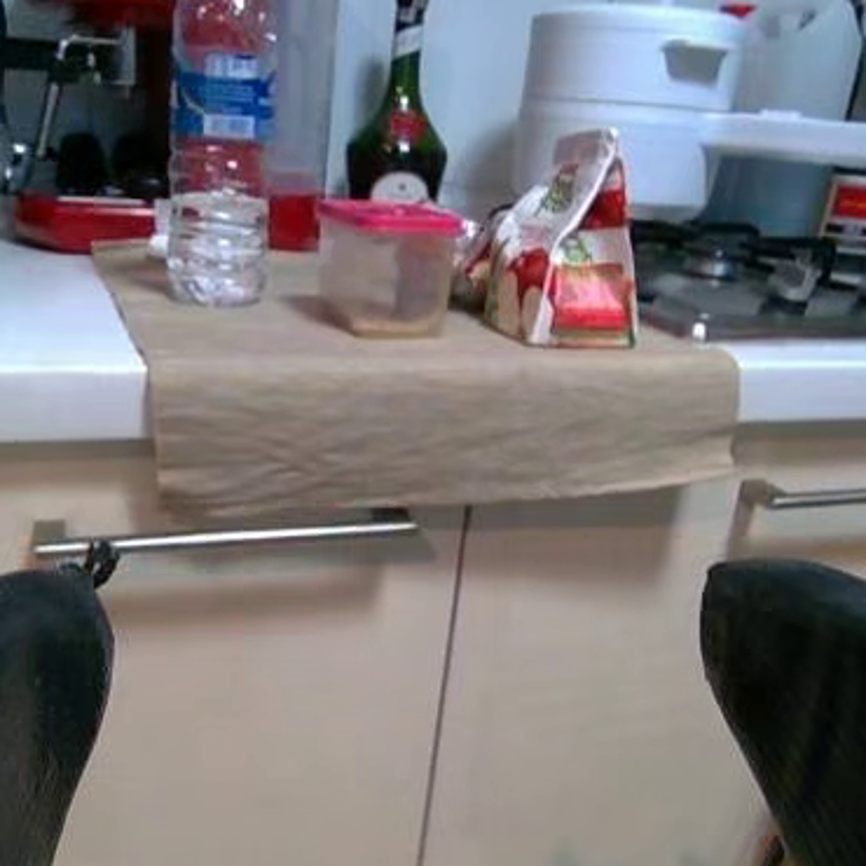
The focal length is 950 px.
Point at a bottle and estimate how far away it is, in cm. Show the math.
Position in the image: (221, 31)
Endpoints: (171, 119), (269, 122)
Size in the image = sqrt((269 - 171)^2 + (122 - 119)^2) = 98 px
Physical size: about 5.7 cm
Distance = focal length * physical size / size in the image = 950 * 5.7 / 98 = 55.3 cm
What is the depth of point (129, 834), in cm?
56.6
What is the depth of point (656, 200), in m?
0.82
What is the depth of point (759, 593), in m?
0.09
